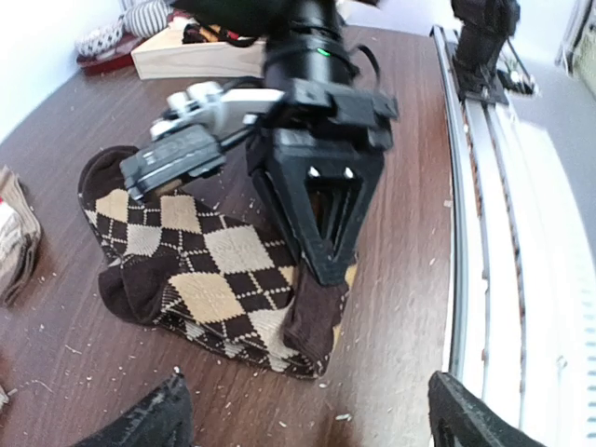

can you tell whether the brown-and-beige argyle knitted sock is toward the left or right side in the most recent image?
left
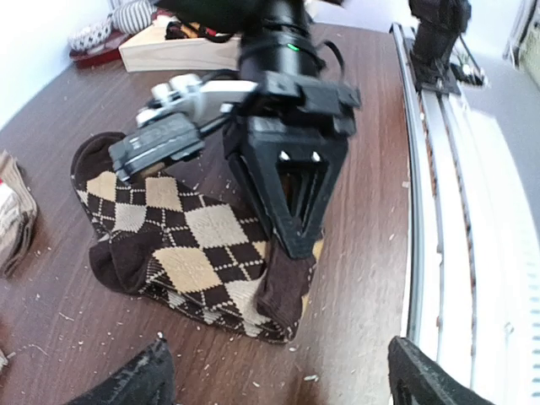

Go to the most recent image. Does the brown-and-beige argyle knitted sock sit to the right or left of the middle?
left
